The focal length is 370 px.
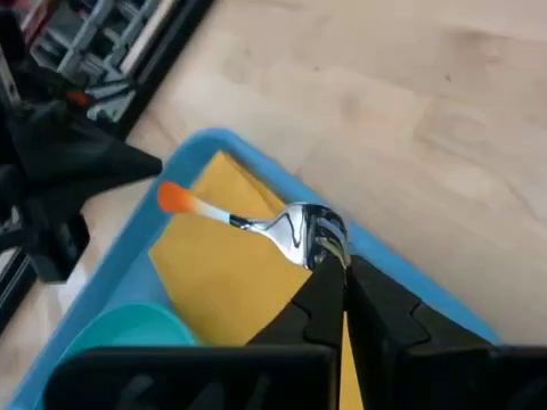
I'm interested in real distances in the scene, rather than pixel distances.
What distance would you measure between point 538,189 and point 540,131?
32mm

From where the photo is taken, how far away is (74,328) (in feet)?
1.238

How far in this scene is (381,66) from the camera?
0.261 metres

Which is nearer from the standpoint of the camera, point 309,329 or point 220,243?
point 309,329

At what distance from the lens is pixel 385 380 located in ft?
0.216

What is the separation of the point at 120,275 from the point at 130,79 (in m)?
0.273

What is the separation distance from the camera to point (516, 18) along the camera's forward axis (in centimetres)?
20.4

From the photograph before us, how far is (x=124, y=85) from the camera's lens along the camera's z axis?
1.632ft

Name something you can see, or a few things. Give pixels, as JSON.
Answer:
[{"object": "spoon", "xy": [280, 226]}]

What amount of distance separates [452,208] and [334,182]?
8.3cm

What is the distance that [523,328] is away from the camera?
15.0 centimetres

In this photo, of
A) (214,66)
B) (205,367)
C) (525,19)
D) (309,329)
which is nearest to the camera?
(205,367)

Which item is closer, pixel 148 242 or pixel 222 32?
pixel 148 242

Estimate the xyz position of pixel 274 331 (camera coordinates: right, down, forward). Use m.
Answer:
(0.000, 0.021, 0.062)

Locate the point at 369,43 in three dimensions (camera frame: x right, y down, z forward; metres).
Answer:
(0.073, -0.123, 0.275)

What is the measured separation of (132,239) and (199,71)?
20.9 centimetres

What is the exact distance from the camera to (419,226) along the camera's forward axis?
0.653 ft

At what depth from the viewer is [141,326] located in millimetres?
295
